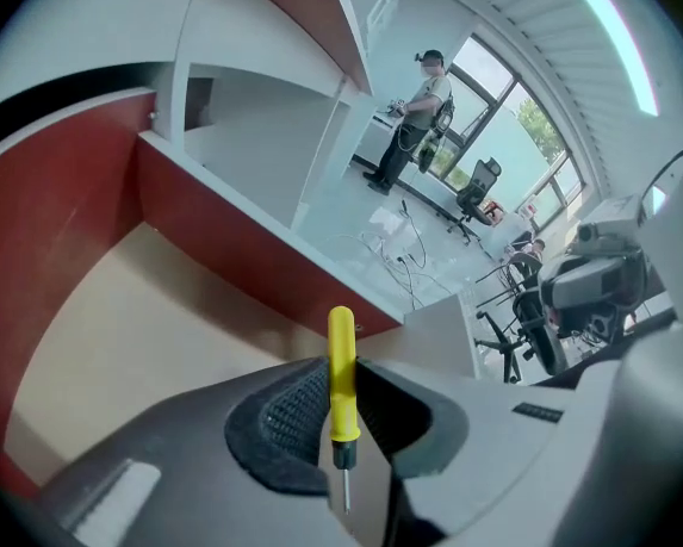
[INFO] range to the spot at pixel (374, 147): 2.12 m
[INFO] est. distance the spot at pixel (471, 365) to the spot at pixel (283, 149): 0.71 m
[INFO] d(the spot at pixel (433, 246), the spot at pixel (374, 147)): 1.56 m
